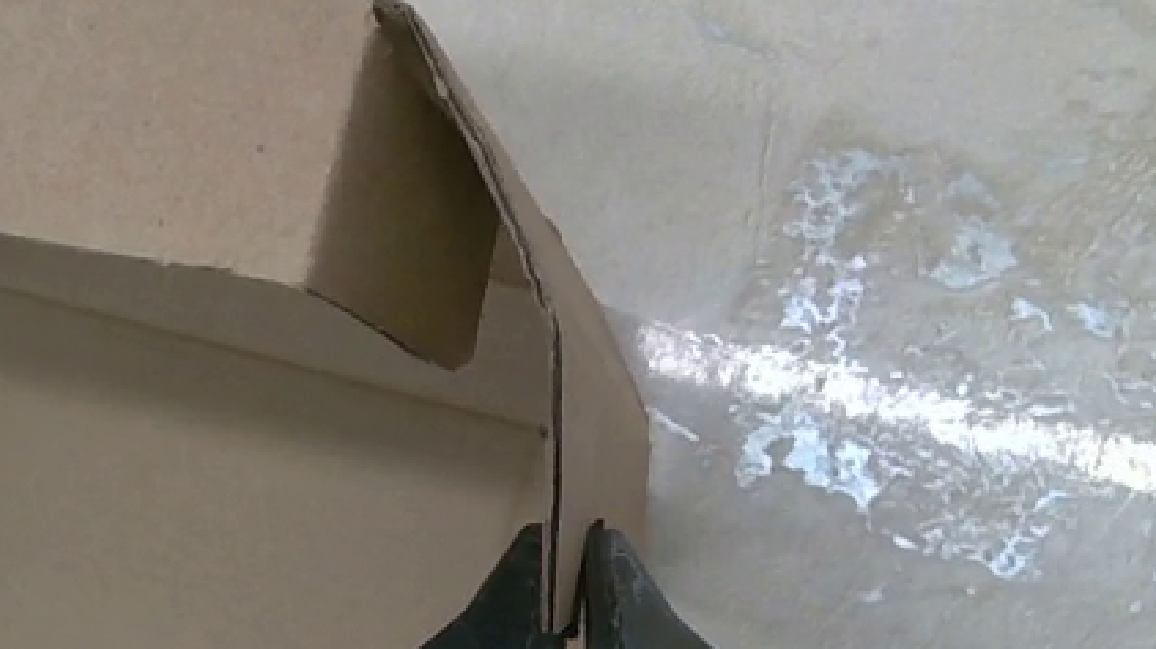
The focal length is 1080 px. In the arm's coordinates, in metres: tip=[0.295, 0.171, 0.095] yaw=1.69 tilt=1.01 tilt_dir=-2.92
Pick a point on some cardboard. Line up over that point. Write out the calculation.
Cardboard: pixel (162, 351)
Where the gripper would land: (635, 550)
Offset right in the image ≈ -0.108 m
Offset up in the image ≈ 0.044 m
Image right, in the arm's axes = (cos(yaw), sin(yaw)) = (cos(1.69), sin(1.69)) = (-0.119, 0.993)
Image up, in the arm's axes = (-sin(yaw), cos(yaw)) = (-0.993, -0.119)
Move = offset right * image right + offset up * image up = -0.108 * (-0.119, 0.993) + 0.044 * (-0.993, -0.119) = (-0.031, -0.112) m
New position = tip + move = (0.295, 0.171) + (-0.031, -0.112) = (0.264, 0.059) m
Distance to move = sqrt((-0.031)^2 + (-0.112)^2) = 0.116 m
Already lined up (within 0.02 m)? 0.116 >= 0.02, so no
